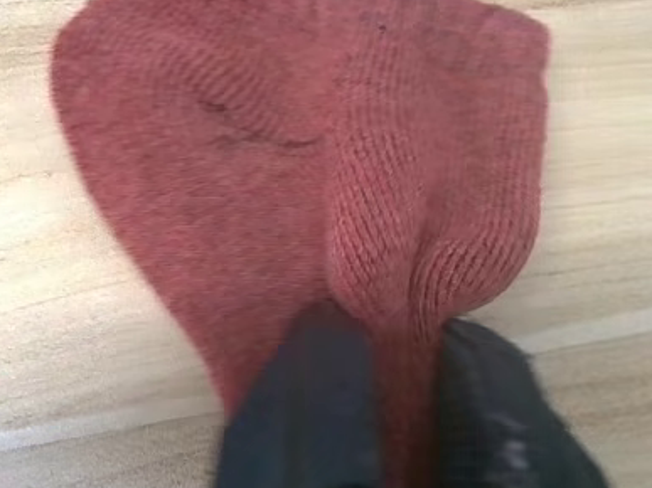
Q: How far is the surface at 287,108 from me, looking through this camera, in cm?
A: 10.7 cm
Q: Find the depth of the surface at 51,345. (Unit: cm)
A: 10.5 cm
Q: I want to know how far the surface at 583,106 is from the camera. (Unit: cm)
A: 13.7 cm
